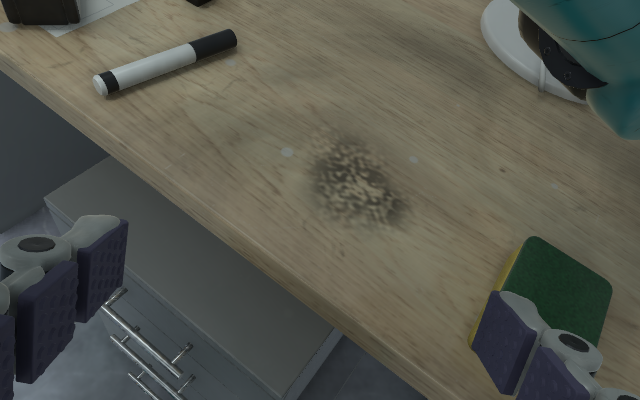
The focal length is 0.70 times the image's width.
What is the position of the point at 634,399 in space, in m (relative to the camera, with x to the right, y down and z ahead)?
(0.071, 0.045, 0.103)

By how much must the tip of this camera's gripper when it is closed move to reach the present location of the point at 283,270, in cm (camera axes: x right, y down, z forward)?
(-2.2, 2.1, 16.9)

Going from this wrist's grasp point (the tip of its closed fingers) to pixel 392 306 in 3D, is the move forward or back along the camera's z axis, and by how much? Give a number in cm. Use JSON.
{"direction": "forward", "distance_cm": 16.3}

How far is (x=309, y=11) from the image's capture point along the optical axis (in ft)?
1.671

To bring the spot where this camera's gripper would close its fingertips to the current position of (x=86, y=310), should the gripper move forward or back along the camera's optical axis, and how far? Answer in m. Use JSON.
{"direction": "back", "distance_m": 0.026}

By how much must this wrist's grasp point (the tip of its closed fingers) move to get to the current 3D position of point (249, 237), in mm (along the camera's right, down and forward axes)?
(-46, -1, 174)

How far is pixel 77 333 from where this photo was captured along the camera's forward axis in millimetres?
1093

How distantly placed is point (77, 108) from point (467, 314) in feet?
1.101

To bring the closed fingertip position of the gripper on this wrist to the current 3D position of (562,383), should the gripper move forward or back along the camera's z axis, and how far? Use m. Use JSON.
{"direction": "back", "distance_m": 0.038}

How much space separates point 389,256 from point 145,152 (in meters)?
0.201

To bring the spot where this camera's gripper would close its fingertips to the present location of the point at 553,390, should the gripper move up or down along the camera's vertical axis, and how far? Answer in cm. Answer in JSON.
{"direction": "down", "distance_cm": 1.8}

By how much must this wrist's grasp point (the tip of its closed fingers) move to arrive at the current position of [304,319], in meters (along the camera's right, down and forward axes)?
(-0.017, 0.127, 0.441)

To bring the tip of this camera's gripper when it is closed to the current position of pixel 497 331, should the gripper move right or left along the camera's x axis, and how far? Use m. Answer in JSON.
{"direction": "right", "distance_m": 0.058}

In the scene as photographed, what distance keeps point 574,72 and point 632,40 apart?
51 millimetres

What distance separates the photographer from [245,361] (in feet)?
1.781

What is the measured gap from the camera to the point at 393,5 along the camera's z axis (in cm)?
55.3

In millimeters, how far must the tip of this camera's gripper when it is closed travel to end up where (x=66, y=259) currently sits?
70

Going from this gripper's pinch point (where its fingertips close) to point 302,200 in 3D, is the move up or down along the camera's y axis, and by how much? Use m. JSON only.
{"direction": "up", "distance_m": 0.027}

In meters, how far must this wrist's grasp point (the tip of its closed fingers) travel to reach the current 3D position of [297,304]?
0.466

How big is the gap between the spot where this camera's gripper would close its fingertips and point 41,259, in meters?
0.075
